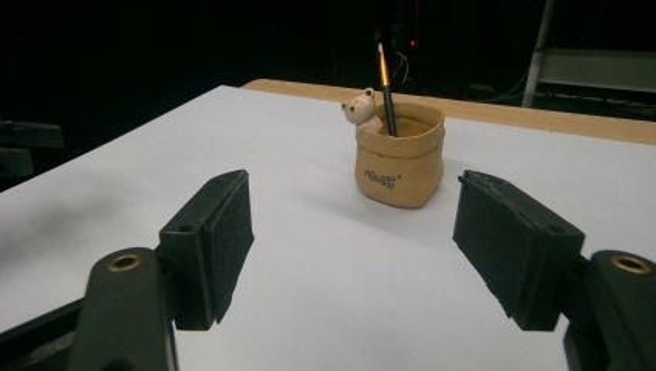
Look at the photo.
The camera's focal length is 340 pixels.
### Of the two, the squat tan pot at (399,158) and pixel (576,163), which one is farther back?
Pixel (576,163)

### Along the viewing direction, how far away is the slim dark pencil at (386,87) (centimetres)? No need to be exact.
32 centimetres

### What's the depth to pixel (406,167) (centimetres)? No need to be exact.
29 centimetres

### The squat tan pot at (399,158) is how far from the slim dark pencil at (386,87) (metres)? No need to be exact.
0.08 metres

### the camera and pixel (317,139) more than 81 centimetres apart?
No

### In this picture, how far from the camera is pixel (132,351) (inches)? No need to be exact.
2 inches

